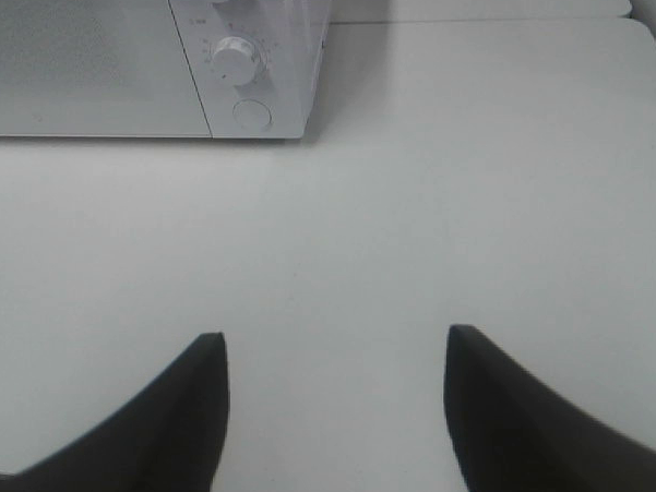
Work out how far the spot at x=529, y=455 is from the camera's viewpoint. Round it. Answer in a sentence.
The spot at x=529, y=455 is at a depth of 8 cm.

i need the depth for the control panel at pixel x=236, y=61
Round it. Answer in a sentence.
The estimated depth of the control panel at pixel x=236, y=61 from the camera is 44 cm.

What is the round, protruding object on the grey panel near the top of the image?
It appears to be a control knob.

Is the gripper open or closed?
The gripper is open.

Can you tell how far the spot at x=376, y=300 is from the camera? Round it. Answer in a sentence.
The distance from the camera to the spot at x=376, y=300 is 42 cm.

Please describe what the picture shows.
The picture shows a mostly bare, pale surface with part of a grey appliance-like object at the upper left and two dark, blurred gripper fingers at the bottom.

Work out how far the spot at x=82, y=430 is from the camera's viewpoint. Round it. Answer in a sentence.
From where the picture was taken, the spot at x=82, y=430 is about 37 cm away.

